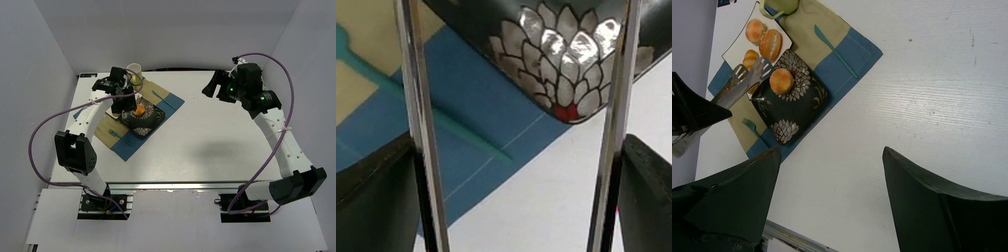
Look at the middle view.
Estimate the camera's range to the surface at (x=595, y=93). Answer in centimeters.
29.4 centimetres

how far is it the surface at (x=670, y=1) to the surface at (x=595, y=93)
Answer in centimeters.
7.0 centimetres

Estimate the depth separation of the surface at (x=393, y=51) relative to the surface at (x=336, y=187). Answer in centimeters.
19.3 centimetres

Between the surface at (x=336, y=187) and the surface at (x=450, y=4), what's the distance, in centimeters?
18.0 centimetres

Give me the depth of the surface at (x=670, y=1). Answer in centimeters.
27.6 centimetres

